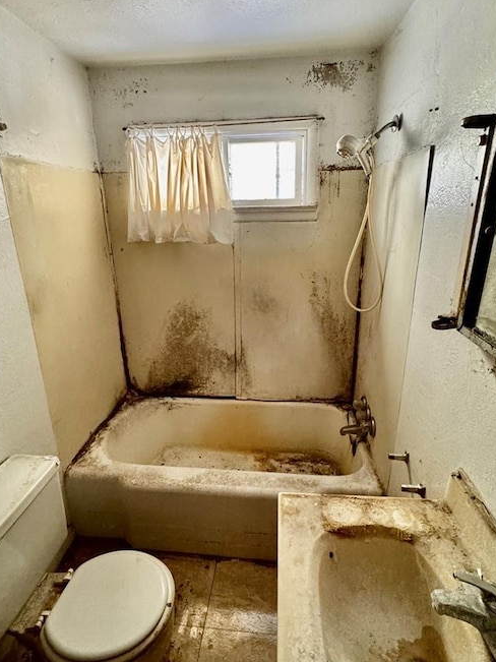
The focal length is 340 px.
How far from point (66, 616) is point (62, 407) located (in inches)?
31.9

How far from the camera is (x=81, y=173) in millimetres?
1759

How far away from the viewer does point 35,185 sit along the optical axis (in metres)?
1.40

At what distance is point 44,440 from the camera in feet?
4.95

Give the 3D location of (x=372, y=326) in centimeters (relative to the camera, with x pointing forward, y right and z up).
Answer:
(182, 66, 3)

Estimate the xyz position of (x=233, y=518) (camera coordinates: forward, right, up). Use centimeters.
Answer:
(161, -7, -84)

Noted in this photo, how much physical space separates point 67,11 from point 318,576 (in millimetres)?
2009

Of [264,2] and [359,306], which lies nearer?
[264,2]

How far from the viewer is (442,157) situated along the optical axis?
1.03 metres

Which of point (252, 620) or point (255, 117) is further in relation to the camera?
point (255, 117)

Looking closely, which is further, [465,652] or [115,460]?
[115,460]

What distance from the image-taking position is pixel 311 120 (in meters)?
1.77

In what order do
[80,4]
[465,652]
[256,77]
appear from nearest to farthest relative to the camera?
[465,652] → [80,4] → [256,77]

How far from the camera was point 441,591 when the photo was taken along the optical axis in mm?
674

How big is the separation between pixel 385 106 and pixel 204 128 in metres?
0.91

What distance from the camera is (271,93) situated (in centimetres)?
175

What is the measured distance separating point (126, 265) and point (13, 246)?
2.74ft

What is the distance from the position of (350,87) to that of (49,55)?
56.6 inches

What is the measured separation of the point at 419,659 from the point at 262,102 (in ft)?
7.21

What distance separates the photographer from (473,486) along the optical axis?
2.86ft

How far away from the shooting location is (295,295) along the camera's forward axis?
2.08m

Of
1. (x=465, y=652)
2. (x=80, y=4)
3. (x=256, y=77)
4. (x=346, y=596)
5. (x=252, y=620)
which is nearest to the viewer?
(x=465, y=652)

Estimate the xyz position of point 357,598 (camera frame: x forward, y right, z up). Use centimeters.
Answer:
(87, 27, -65)
